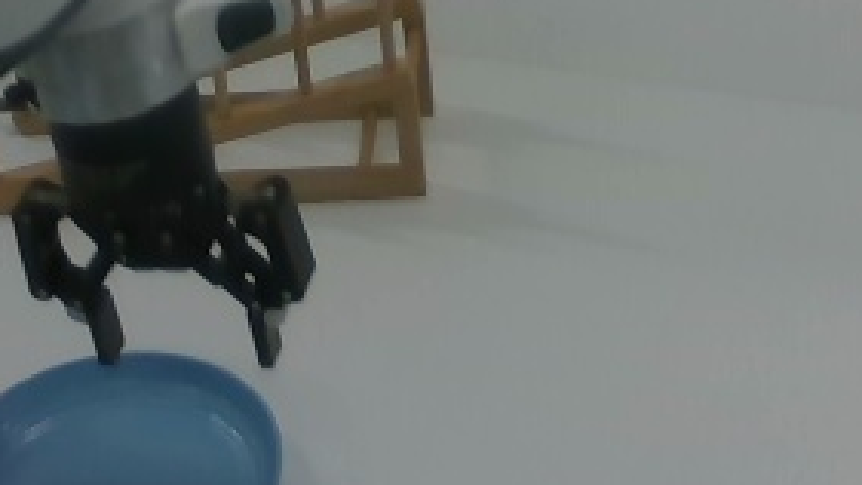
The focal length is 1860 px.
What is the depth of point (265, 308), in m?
0.919
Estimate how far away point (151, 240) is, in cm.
91.5
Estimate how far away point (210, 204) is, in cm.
89.5
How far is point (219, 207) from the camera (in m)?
0.897
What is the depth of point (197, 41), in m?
0.852
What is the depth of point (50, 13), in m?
0.766
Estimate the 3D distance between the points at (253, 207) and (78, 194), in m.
0.083
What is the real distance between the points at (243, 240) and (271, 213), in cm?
5.0
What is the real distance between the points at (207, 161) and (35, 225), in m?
0.101
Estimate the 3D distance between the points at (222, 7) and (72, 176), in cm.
10.8
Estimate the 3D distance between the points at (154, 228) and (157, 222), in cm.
0.5
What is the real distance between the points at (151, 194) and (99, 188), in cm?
2.5
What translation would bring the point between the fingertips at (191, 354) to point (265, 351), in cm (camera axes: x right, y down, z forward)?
3.8, -0.5, -3.0
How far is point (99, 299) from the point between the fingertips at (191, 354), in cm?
5.6
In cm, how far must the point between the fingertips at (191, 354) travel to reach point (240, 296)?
6.5
